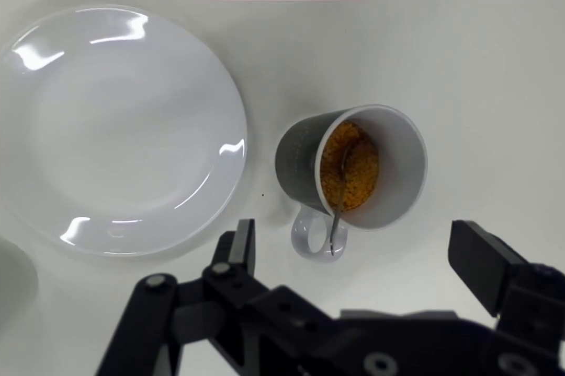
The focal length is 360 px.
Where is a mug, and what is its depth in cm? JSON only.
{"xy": [386, 124], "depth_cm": 27.2}
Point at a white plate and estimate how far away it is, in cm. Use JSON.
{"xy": [112, 118], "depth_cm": 28.3}
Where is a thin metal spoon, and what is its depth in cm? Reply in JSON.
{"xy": [342, 165], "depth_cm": 29.8}
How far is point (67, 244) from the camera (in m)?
0.28
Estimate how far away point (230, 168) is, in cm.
30.7
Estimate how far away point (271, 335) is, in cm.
8.6
